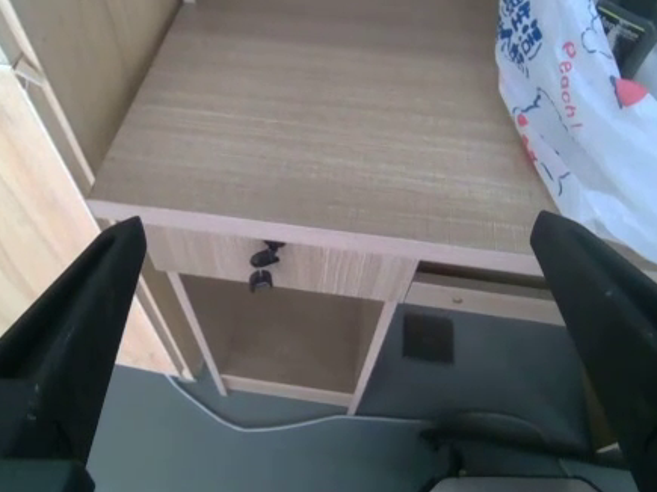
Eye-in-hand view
What's the distance from my viewpoint to the bag at <630, 124> in m? Answer: 0.390 m
The spot at pixel <26, 103> is how far from the camera in m? Answer: 0.403 m
Which has more distance from the camera: the spot at pixel <41, 393> or the spot at pixel <580, 464>? Answer: The spot at pixel <580, 464>
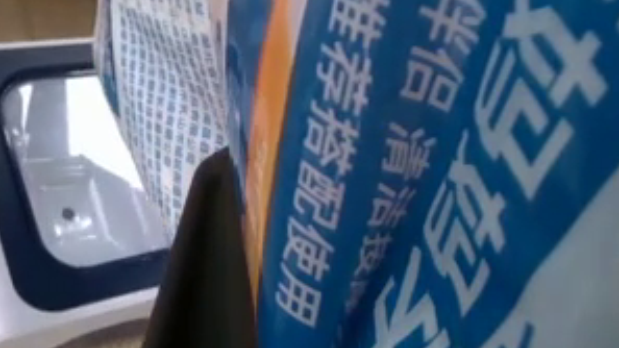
What's the distance from my viewpoint to the scanner at <15, 207> in m? Answer: 0.188 m
The pouch at <484, 155> is how far from the camera in m? Answer: 0.063 m
Which has more distance from the camera: the spot at pixel <55, 115> or the spot at pixel <592, 211>? Answer: The spot at pixel <55, 115>
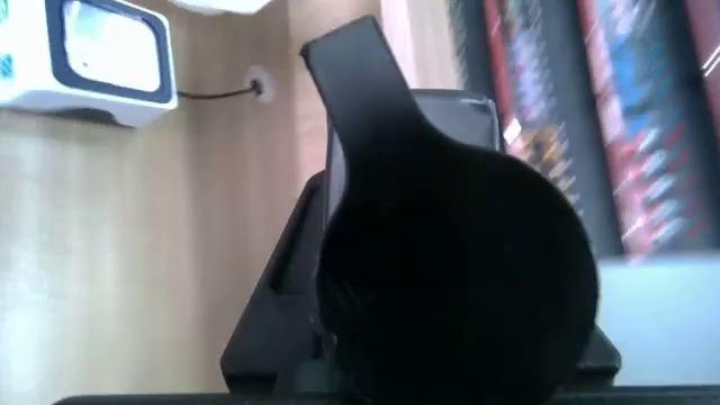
What's the distance from my viewpoint to the white barcode scanner at <91, 62> in m? Answer: 0.291 m
The spot at pixel <131, 378> is how far from the camera in m? Answer: 0.337 m
Which has more distance from the camera: the spot at pixel <109, 289> or the spot at pixel <165, 197>? Answer: The spot at pixel <165, 197>
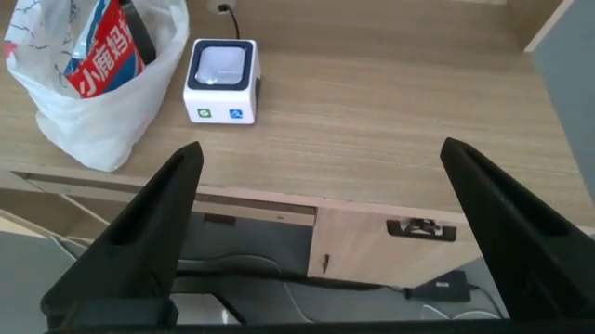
What's the distance from my viewpoint to the scanner at <221, 81> in m? Answer: 0.420 m
The bag at <88, 110> is how far from the camera in m? Answer: 0.341 m
Which has more distance from the camera: the spot at pixel <470, 90> or the red-lettered packet at <102, 56>? Answer: The spot at pixel <470, 90>
